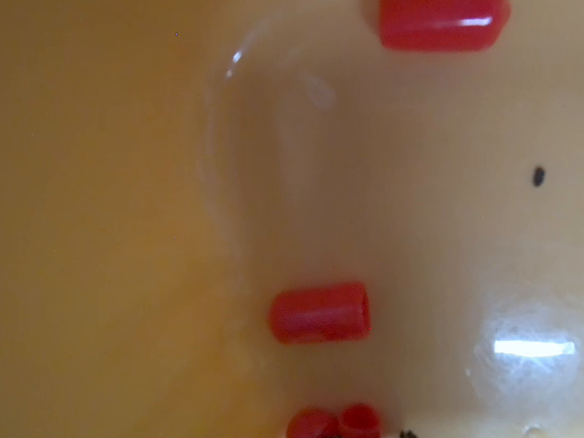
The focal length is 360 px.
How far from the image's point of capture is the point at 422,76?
2.86 inches

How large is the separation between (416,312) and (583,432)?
51mm

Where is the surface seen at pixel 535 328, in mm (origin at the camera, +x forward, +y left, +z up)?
(73, -56, -24)

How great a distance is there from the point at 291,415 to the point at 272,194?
0.055 m

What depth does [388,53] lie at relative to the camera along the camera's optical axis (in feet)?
0.243

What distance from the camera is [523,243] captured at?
0.071m

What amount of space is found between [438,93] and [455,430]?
0.251 feet

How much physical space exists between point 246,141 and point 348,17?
3.2cm

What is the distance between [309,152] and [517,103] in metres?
0.044

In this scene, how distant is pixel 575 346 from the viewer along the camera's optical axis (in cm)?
7.1

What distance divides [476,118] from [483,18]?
0.017 meters

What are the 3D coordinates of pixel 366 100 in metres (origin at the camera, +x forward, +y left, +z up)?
(0.076, -0.016, 0.023)

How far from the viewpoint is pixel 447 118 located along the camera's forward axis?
7.2 cm

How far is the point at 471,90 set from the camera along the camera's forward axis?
70 mm

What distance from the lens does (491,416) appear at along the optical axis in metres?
0.080

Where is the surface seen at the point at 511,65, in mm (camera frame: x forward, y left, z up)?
(67, -44, 29)

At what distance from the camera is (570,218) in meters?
0.067

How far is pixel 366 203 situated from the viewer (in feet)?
0.260
